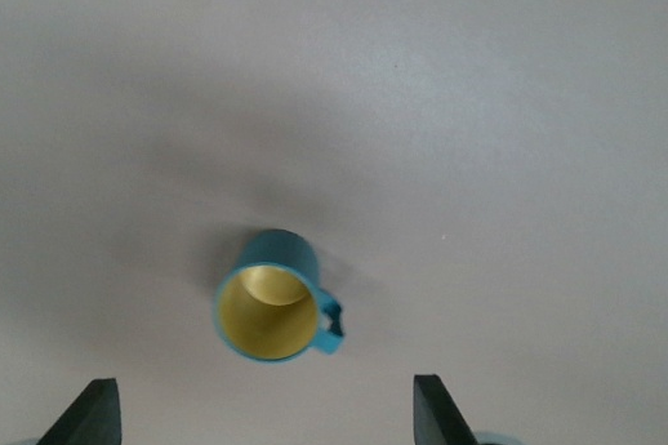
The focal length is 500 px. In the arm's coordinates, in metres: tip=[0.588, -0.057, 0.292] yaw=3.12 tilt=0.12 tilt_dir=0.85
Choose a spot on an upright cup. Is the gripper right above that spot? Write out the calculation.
Upright cup: pixel (268, 312)
Spot straight below the gripper: (309, 201)
Error right in the picture ≈ -0.037 m
Error up in the picture ≈ -0.102 m
Picture right, in the arm's axes = (cos(yaw), sin(yaw)) = (cos(3.12), sin(3.12)) = (-1.000, 0.022)
Picture up, in the arm's axes = (-sin(yaw), cos(yaw)) = (-0.022, -1.000)
Move = error right × picture right + error up × picture up = -0.037 × (-1.000, 0.022) + (-0.102) × (-0.022, -1.000) = (0.039, 0.101) m
Target = tip + move = (0.588, -0.057) + (0.039, 0.101) = (0.627, 0.044) m
Length of the move = √(0.039² + 0.101²) = 0.108 m
Lined up (within 0.02 m)? 0.108 ≥ 0.02, so no
